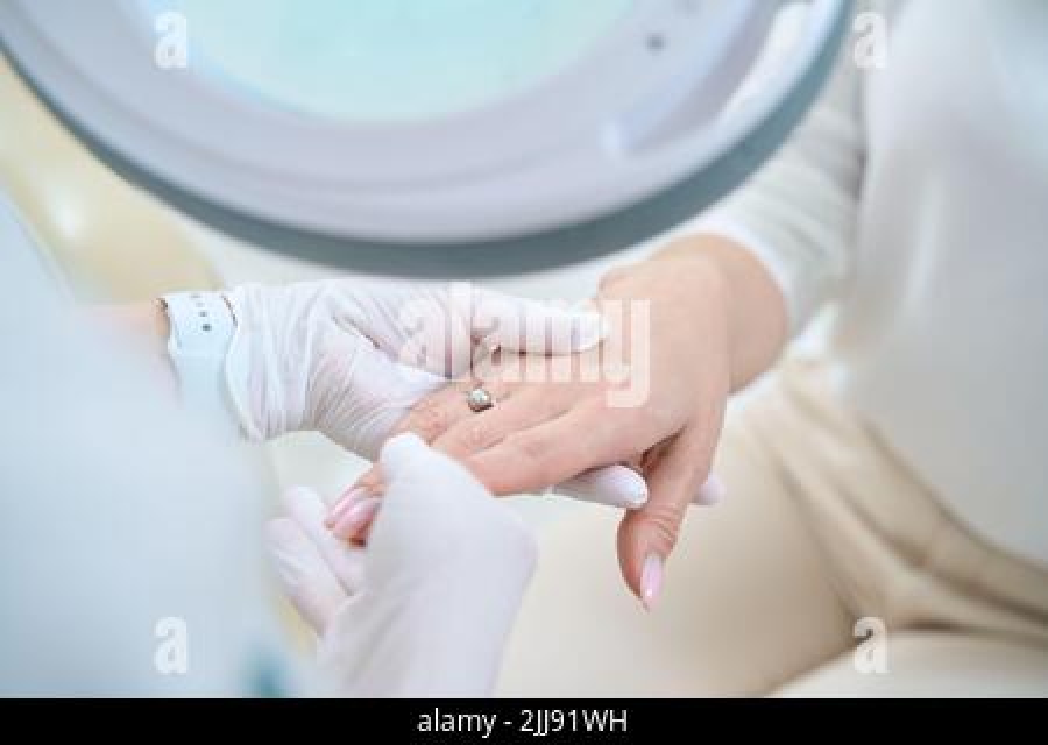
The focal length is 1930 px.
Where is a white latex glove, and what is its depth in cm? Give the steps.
Location: (390, 359)
Edges: (231, 345), (599, 341)
Span in pixels = sqrt((599 - 231)^2 + (345 - 341)^2) = 368 px
Physical span ≈ 16.5 cm
Distance from the camera = focal length * physical span / span in pixels = 1930 * 16.5 / 368 = 86.5 cm
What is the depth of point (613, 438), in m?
0.86
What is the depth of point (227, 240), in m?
0.85
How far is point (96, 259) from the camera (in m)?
0.89
